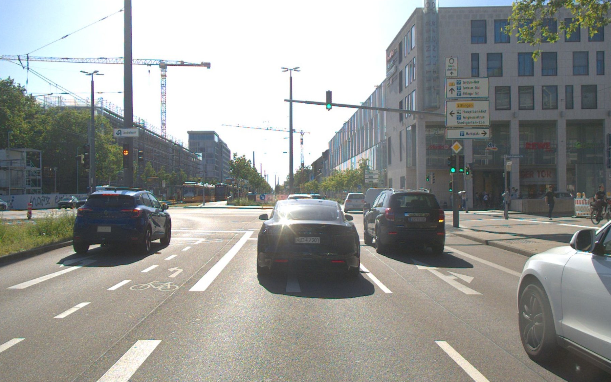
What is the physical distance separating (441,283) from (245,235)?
11148 mm

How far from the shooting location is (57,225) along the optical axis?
16.8 m

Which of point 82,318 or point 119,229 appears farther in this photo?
point 119,229

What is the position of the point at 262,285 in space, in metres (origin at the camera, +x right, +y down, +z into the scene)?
(-0.73, 1.55, 9.40)

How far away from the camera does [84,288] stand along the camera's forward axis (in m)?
8.77

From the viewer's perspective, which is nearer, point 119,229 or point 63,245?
point 119,229

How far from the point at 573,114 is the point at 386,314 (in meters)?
60.6

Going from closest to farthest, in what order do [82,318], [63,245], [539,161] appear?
[82,318]
[63,245]
[539,161]

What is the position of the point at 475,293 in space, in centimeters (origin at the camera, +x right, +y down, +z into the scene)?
(273, 157, 880)

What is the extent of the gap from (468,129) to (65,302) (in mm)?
21633

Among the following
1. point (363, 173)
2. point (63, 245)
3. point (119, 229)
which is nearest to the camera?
point (119, 229)

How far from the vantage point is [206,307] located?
7453 mm

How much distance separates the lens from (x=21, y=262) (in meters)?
11.8

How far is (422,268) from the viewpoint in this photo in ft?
38.8

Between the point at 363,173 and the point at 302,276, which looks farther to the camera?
the point at 363,173

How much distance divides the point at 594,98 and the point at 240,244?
5596cm

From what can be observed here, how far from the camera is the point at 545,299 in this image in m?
5.18

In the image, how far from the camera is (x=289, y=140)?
6112 centimetres

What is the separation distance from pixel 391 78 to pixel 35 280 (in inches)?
2664

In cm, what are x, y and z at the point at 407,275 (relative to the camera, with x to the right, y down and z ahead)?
(200, 159, 1075)

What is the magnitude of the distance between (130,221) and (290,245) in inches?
218

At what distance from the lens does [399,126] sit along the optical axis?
69214 mm

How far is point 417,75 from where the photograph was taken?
60.5 m
